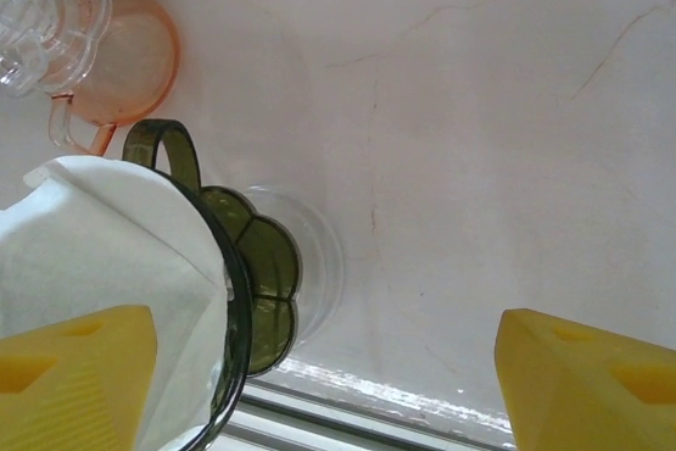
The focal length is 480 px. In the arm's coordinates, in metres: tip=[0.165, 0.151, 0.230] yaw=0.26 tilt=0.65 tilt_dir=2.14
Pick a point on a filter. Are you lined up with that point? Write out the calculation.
Filter: pixel (78, 259)
Going straight down, the gripper lands at: (401, 262)
Error right in the image ≈ -0.097 m
Error up in the image ≈ 0.009 m
Image right, in the arm's axes = (cos(yaw), sin(yaw)) = (cos(0.26), sin(0.26)) = (0.966, 0.257)
Image up, in the arm's axes = (-sin(yaw), cos(yaw)) = (-0.257, 0.966)
Move = error right × image right + error up × image up = -0.097 × (0.966, 0.257) + 0.009 × (-0.257, 0.966) = (-0.096, -0.016) m
Target = tip + move = (0.165, 0.151) + (-0.096, -0.016) = (0.069, 0.135) m
Distance to move = √((-0.096)² + (-0.016)²) = 0.097 m
Lined up (within 0.02 m)? 0.097 ≥ 0.02, so no
